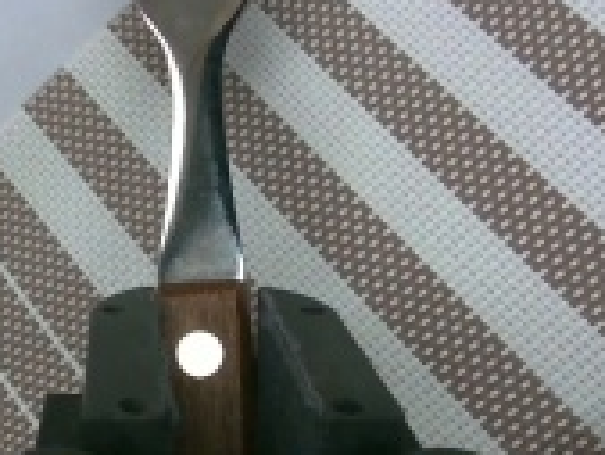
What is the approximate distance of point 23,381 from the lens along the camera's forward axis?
136 mm

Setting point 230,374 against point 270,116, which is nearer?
point 230,374

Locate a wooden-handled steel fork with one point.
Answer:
(198, 105)

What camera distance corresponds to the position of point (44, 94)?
0.15 metres

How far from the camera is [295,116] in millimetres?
142

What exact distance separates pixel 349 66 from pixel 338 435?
0.09 meters

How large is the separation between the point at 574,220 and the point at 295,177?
0.146ft

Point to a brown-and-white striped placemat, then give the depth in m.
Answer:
[535, 105], 0.138 m

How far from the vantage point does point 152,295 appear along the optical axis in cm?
9.9

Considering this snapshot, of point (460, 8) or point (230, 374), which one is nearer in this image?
point (230, 374)

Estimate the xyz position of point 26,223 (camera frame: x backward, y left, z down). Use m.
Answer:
(-0.143, 0.053, -0.001)

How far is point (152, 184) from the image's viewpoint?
142mm

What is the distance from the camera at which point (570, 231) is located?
0.436ft

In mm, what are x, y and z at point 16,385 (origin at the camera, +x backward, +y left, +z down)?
(-136, 53, 29)

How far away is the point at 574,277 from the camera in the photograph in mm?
131

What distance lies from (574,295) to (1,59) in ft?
0.37

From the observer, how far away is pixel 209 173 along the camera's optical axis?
4.37 inches

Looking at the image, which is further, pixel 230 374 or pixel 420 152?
pixel 420 152

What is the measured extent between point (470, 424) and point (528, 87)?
5.6 cm
